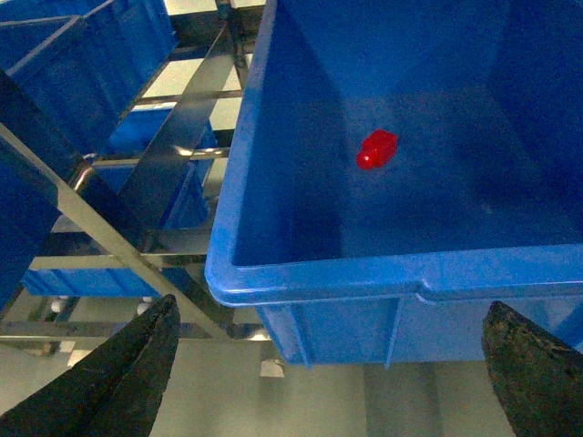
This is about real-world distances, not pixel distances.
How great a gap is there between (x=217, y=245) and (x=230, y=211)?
27mm

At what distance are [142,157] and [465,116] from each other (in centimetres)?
47.8

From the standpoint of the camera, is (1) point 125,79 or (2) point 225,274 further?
(1) point 125,79

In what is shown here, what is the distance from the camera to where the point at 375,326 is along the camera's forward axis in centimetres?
25.3

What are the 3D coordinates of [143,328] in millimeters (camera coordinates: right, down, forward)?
(-34, 23, 82)

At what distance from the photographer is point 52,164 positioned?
1.093ft

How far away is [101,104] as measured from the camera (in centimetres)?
63.2

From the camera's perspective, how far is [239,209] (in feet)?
0.787

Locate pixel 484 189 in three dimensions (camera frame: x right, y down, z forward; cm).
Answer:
(24.0, -4.5, 45.9)

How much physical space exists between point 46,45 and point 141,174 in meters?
0.221

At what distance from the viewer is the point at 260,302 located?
207mm

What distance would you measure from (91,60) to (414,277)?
653 millimetres

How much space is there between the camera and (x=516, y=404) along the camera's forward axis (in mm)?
85

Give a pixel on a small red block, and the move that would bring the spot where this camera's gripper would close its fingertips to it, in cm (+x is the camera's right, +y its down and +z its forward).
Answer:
[375, 148], offset (10.0, -12.7, 39.2)

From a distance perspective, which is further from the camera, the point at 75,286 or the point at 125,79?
the point at 75,286

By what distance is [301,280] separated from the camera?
0.199 meters

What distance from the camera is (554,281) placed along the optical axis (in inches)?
7.04

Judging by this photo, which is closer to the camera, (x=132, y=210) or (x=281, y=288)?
(x=281, y=288)
